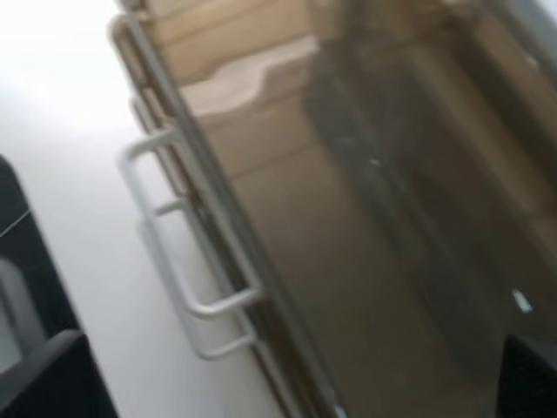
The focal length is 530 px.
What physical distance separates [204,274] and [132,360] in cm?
8.8

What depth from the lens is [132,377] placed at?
42.3 centimetres

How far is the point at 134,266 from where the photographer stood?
45.1cm

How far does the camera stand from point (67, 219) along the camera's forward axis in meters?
0.46

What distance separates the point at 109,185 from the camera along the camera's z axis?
47.0 cm

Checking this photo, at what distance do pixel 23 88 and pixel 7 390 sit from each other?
45.4cm

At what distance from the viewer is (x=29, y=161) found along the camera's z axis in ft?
1.52

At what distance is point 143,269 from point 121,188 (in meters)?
0.08

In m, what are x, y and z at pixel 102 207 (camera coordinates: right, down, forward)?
(-0.155, -0.002, 0.463)

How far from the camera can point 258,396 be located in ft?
1.41

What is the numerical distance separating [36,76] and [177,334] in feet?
0.88

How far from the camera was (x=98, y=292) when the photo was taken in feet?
1.44

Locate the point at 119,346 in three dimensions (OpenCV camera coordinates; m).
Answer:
(-0.129, 0.109, 0.428)

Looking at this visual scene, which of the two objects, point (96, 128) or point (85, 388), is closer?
point (85, 388)

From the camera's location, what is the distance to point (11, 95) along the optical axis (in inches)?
18.84

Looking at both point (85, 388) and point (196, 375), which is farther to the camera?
point (196, 375)
